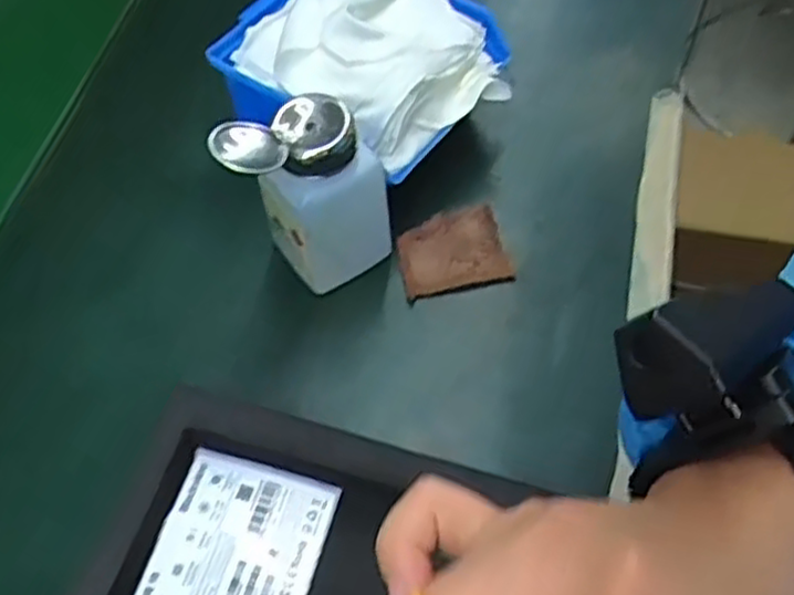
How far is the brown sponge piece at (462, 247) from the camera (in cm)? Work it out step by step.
Edge pixels: (399, 264), (501, 240)
Physical size ≈ 5.9 cm
Size in the image = √((501 − 399)² + (264 − 240)²) = 105 px
Focal length ≈ 800 px
Depth = focal length × physical size / size in the image = 800 × 5.9 / 105 = 45.0 cm
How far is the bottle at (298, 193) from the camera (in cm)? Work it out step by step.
Edge pixels: (226, 121), (343, 284)
Physical size ≈ 10.0 cm
Size in the image = √((343 − 226)² + (284 − 121)²) = 201 px
Depth = focal length × physical size / size in the image = 800 × 10.0 / 201 = 39.8 cm
